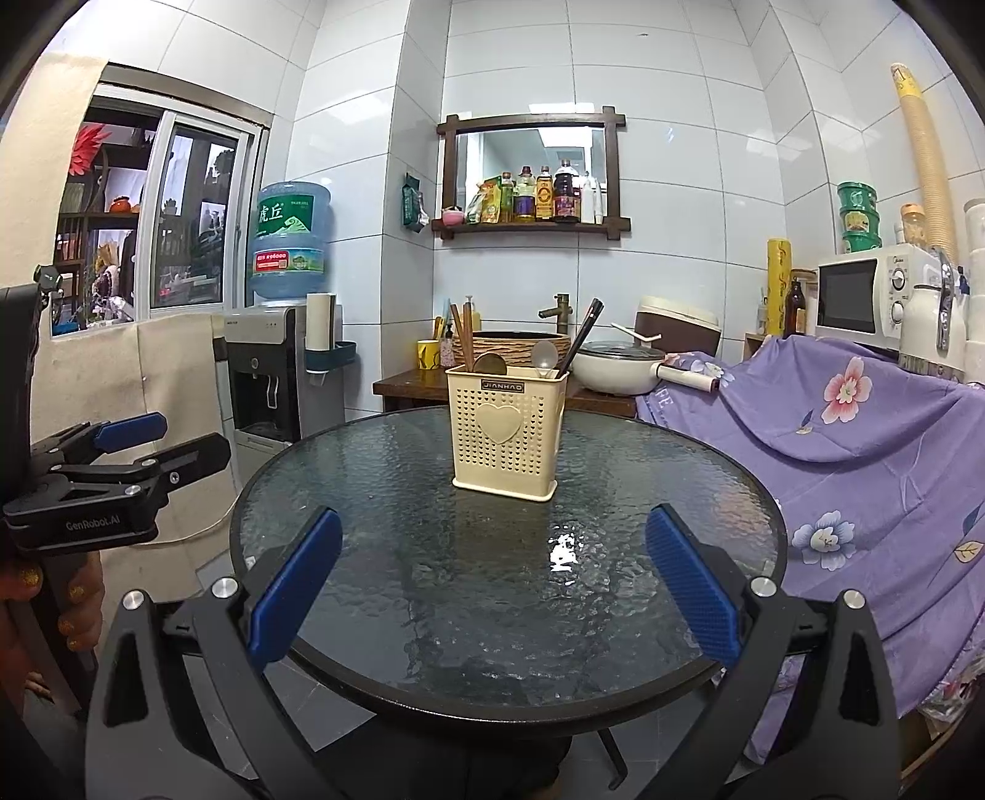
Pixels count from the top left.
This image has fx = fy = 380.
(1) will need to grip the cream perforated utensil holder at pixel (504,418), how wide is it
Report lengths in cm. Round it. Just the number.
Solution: 14
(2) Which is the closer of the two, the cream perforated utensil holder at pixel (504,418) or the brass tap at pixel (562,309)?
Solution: cream perforated utensil holder
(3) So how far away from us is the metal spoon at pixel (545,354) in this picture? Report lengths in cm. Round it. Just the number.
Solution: 48
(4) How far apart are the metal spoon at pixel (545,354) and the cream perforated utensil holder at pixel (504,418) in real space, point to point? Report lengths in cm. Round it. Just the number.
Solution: 10
